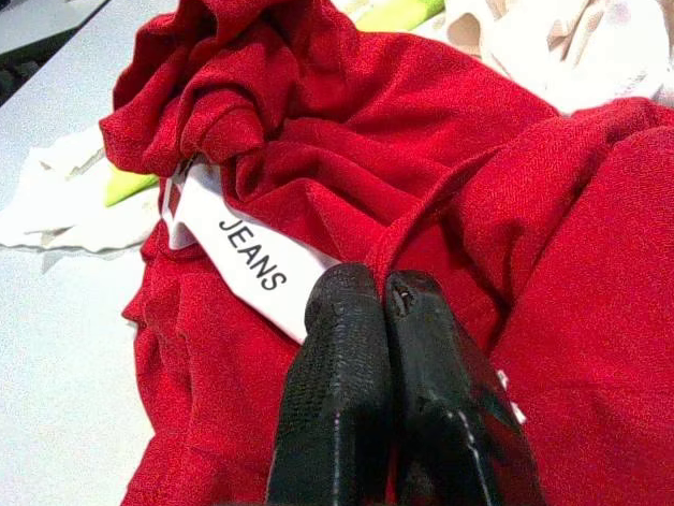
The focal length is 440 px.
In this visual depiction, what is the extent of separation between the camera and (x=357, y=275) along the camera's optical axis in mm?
85

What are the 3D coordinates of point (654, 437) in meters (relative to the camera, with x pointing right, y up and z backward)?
(0.053, -0.031, -0.072)

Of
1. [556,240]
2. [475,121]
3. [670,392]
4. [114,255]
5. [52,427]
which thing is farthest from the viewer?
[114,255]

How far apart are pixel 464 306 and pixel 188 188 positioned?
0.349 feet

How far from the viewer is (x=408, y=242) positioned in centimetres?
11.2

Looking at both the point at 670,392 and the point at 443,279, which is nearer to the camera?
the point at 670,392

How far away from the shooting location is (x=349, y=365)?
0.197ft

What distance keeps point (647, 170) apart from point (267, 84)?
10.8cm

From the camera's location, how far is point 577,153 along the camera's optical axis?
0.317 feet

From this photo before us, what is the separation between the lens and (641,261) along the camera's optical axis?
3.42 inches

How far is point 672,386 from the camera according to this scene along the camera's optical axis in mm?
75

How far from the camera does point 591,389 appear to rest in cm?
8.0

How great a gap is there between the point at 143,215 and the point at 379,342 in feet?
0.681

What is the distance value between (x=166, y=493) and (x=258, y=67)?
0.132 m

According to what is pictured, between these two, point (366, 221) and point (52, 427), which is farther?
point (52, 427)

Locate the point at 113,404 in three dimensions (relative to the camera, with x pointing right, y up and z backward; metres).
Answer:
(-0.091, -0.062, -0.176)

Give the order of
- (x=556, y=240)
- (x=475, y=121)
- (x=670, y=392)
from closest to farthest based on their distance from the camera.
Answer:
(x=670, y=392)
(x=556, y=240)
(x=475, y=121)

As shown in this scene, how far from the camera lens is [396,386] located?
0.063 m

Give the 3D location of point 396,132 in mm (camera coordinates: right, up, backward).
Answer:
(20, 40, -143)

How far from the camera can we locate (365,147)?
13.9 centimetres

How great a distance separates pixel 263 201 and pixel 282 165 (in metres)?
0.013

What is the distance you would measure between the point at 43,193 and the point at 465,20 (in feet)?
0.904
